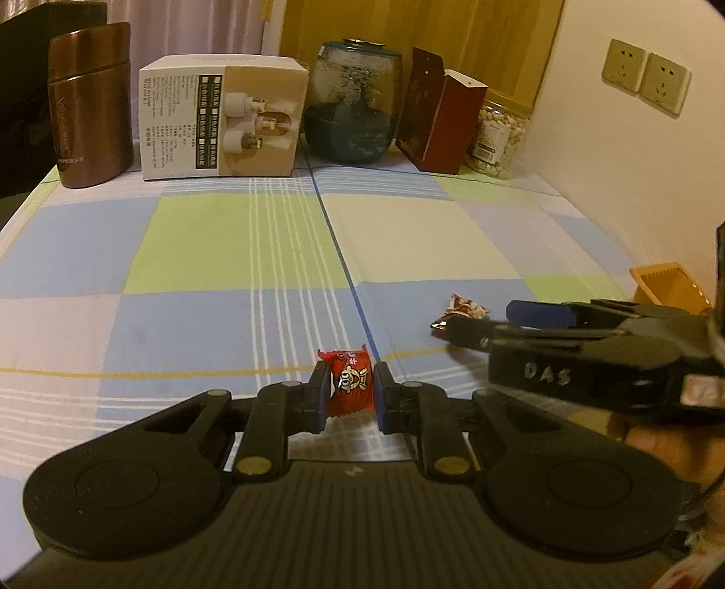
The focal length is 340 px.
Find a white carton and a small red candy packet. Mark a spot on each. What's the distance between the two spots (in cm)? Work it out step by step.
White carton: pixel (222, 118), depth ≈ 30.5 cm
Small red candy packet: pixel (351, 385), depth ≈ 14.4 cm
Gap across the image ≈ 25.8 cm
Depth gap = 30.5 - 14.4 = 16.1 cm
Straight-line distance = sqrt(gap across the image^2 + depth gap^2) = sqrt(25.8^2 + 16.1^2) = 30.4 cm
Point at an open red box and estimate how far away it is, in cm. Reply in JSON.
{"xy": [442, 118], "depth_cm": 39.8}
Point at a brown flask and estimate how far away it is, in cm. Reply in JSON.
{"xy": [89, 106], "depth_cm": 24.6}
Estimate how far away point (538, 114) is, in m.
0.55
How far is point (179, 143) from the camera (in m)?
0.31
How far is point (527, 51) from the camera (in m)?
0.46
